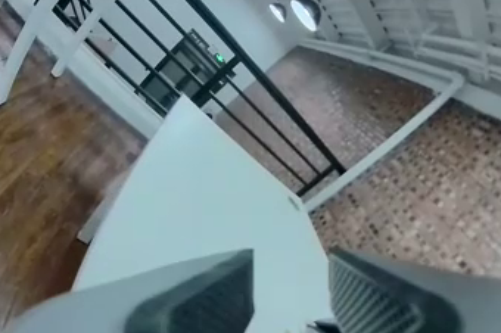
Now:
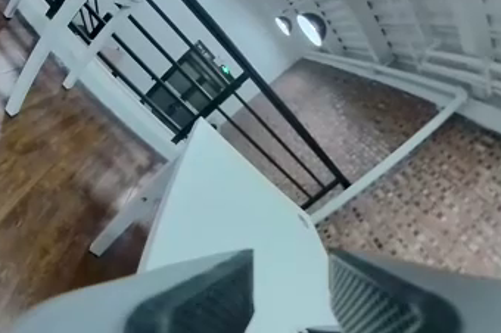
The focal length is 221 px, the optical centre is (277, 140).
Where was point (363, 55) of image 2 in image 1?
[358, 41]
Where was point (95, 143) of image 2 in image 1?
[83, 131]
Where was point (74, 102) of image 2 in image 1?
[63, 90]
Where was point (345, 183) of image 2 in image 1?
[340, 169]
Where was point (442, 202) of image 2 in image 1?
[439, 188]
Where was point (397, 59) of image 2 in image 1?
[393, 45]
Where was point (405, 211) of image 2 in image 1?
[401, 197]
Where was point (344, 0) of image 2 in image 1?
out of view
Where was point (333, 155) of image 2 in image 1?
[329, 141]
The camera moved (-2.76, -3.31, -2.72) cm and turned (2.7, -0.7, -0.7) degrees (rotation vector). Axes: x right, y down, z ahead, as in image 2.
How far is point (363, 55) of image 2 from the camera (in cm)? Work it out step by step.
In image 1: (358, 41)
Lens distortion: too large to triangulate
Depth by eye ≈ 384.0 cm
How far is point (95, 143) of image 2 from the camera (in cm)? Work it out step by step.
In image 1: (83, 131)
Lens distortion: too large to triangulate
Depth by eye ≈ 100.7 cm
